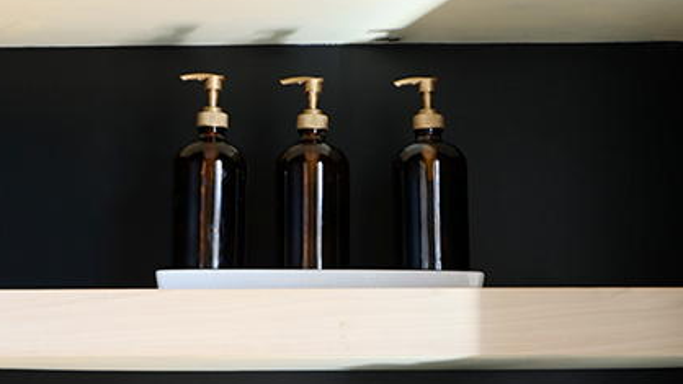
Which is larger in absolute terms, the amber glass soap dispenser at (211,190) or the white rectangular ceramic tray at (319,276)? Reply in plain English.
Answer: Going with the white rectangular ceramic tray.
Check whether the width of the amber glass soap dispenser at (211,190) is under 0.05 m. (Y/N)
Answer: N.
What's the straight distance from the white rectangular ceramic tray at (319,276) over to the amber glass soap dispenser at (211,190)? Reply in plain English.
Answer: Straight line: 0.15 m.
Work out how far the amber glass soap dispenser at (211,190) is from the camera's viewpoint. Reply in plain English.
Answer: About 1.71 m.
